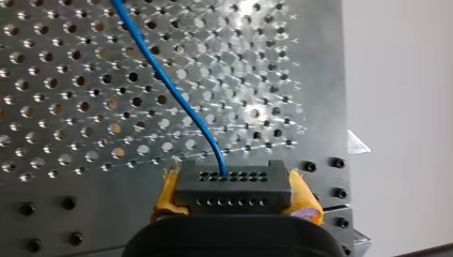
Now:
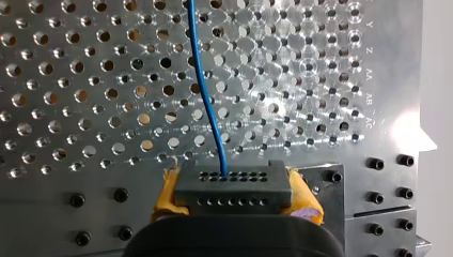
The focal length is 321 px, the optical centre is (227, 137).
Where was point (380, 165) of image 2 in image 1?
[313, 167]
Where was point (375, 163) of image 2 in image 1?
[308, 166]
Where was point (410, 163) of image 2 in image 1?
[341, 165]
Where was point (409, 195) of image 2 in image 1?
[343, 195]
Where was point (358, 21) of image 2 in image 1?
[285, 39]
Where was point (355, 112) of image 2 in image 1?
[287, 120]
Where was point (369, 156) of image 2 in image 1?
[302, 160]
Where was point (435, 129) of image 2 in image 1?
[367, 133]
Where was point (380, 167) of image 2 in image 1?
[313, 169]
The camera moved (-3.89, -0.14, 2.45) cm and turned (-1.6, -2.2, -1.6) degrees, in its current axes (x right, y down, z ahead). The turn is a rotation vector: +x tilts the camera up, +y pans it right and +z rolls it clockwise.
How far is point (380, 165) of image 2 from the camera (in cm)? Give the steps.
Match in image 1: (313, 167)
Lens distortion: small
With the camera's turn undone = (313, 167) rotated by (1.6, 2.2, 1.6) degrees = (325, 161)
Parallax in x = 325 - 380 = -55 px
Pixels from centre = 325 - 227 = 98 px
Depth = (focal length × move right - pixels from centre × move ahead) / parallax = (321 × (-3.89) - 98 × 2.45) / (-55) = (-1248.69 - 240.1) / (-55) = -1488.79 / (-55) = 27.1 cm
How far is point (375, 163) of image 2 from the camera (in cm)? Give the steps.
Match in image 1: (308, 166)
Lens distortion: small
With the camera's turn undone = (308, 166) rotated by (1.6, 2.2, 1.6) degrees = (320, 160)
Parallax in x = 320 - 375 = -55 px
Pixels from centre = 320 - 227 = 93 px
Depth = (focal length × move right - pixels from centre × move ahead) / parallax = (321 × (-3.89) - 93 × 2.45) / (-55) = (-1248.69 - 227.85) / (-55) = -1476.54 / (-55) = 26.8 cm
